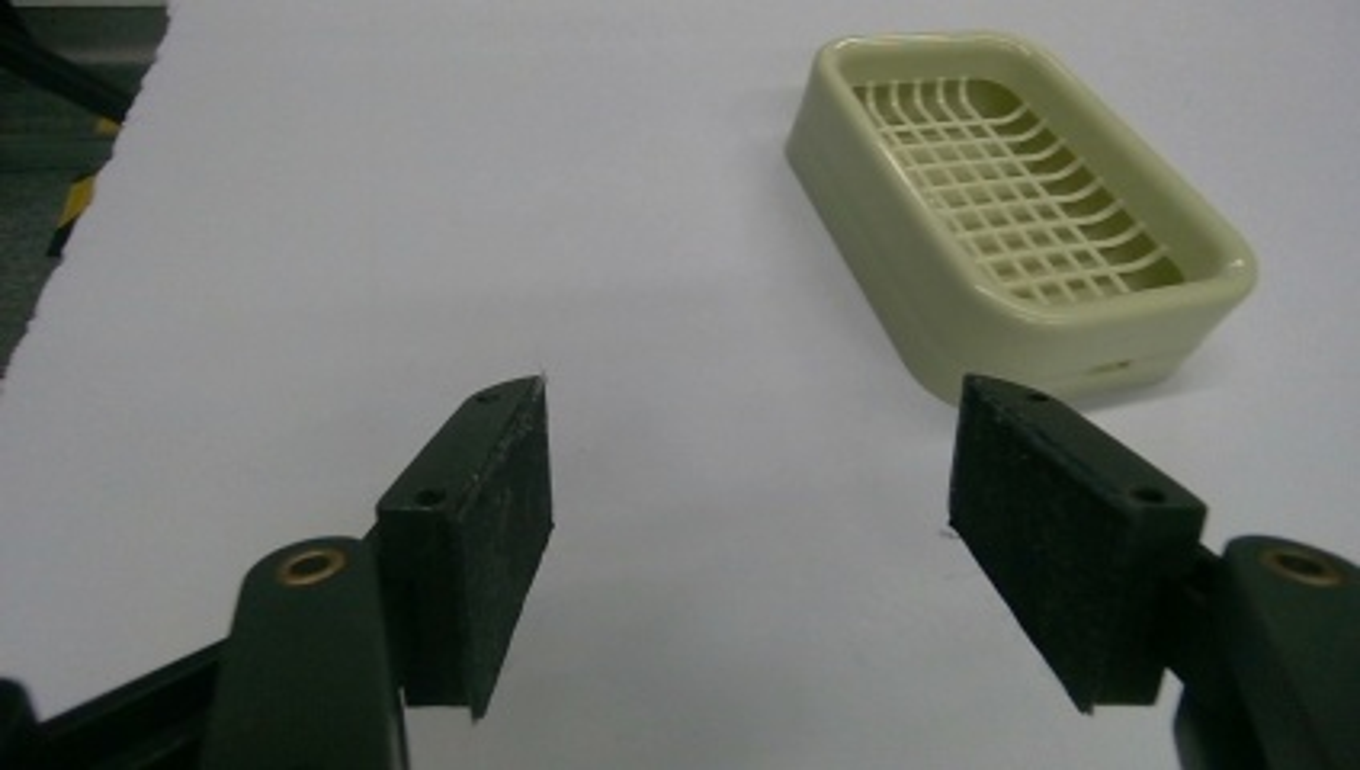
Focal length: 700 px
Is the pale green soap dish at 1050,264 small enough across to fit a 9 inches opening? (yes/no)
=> yes
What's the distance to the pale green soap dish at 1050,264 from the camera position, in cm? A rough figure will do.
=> about 19 centimetres
